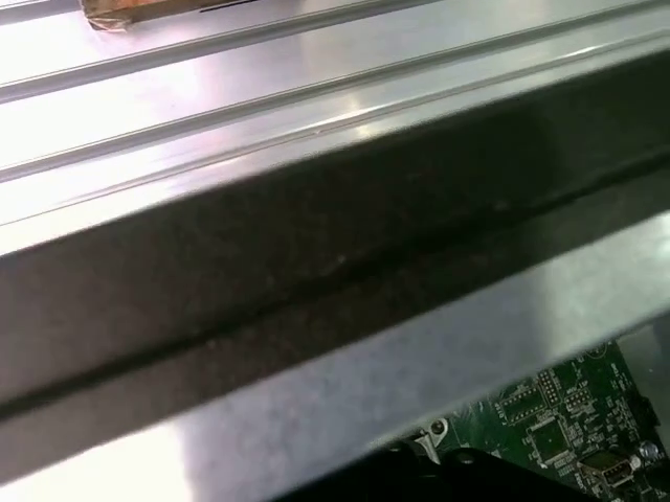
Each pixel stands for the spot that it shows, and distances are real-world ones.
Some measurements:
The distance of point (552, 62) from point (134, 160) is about 9 in.
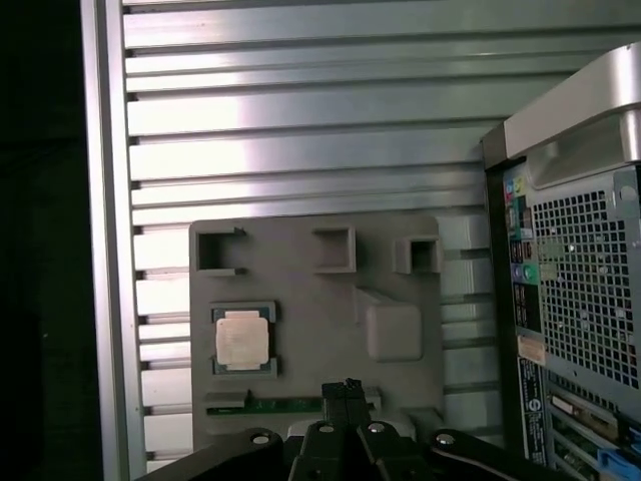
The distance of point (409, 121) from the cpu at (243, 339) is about 9 in.
